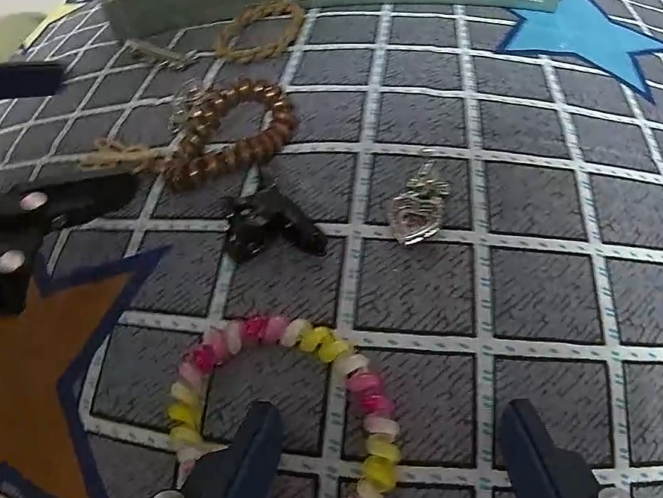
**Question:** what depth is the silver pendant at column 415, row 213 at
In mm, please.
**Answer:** 153 mm

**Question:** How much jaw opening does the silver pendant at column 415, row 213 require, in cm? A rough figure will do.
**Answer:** 2 cm

